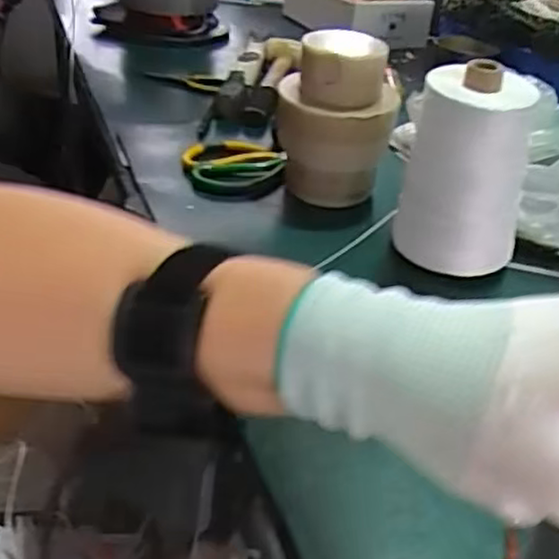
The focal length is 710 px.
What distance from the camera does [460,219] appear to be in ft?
1.934

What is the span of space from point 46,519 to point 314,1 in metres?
0.935

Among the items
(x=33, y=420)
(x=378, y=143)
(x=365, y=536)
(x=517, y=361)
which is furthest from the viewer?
(x=33, y=420)

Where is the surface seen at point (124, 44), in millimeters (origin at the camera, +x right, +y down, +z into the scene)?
(-246, -373, 1106)

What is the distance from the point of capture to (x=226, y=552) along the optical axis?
719mm

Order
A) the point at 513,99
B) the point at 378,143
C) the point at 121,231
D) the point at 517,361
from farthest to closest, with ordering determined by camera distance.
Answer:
the point at 378,143 > the point at 513,99 > the point at 121,231 > the point at 517,361

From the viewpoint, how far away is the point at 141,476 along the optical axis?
918 millimetres

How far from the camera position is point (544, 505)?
0.650 ft

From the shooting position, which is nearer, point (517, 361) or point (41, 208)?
point (517, 361)

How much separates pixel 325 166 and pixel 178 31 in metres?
0.563

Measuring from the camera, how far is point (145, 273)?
0.276 meters

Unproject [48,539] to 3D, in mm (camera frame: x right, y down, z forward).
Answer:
(-279, 313, 919)

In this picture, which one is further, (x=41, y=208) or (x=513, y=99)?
(x=513, y=99)

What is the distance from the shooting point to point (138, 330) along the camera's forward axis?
0.268 meters

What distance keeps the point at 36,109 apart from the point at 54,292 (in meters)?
1.108

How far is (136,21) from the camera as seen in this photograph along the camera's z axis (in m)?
1.136

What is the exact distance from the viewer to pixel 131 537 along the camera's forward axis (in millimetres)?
931

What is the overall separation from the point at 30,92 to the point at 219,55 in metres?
0.414

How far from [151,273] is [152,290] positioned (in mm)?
11

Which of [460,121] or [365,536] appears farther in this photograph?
[460,121]

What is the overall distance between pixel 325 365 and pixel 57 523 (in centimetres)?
79.4

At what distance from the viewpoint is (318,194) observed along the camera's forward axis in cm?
69.1

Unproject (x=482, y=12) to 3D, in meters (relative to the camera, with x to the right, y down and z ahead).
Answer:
(0.278, -0.367, 0.925)
